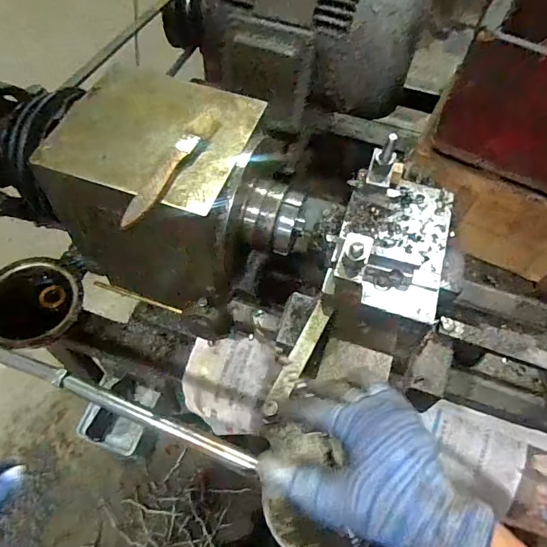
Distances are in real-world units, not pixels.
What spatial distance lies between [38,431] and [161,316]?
929 millimetres

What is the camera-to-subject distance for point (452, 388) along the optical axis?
476mm

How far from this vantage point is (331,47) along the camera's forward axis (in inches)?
23.53

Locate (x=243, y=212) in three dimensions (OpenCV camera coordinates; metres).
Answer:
(-0.030, -0.060, 0.437)

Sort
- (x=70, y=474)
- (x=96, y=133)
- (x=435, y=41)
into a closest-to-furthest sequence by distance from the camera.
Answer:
(x=96, y=133)
(x=435, y=41)
(x=70, y=474)

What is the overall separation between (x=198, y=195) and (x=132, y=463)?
3.406ft

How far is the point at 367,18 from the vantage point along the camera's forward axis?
591mm

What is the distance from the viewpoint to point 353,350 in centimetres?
46.2

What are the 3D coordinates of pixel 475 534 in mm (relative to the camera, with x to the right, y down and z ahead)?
(118, 153, 263)

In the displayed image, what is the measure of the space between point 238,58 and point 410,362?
44.9 centimetres

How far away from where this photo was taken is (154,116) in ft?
1.438

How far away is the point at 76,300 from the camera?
596 mm

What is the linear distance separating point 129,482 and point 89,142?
3.392 ft

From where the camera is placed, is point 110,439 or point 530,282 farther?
point 530,282

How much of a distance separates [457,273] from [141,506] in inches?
40.67

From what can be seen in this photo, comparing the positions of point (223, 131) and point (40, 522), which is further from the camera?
point (40, 522)

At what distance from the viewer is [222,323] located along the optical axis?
1.691ft

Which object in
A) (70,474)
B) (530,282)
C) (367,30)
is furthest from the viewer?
(70,474)

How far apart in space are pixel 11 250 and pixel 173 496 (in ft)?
3.249

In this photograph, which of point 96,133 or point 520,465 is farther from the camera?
point 520,465

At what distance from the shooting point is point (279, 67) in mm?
588

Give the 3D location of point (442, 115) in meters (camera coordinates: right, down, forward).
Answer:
(0.211, -0.197, 0.561)

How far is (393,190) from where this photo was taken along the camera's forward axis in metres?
0.496
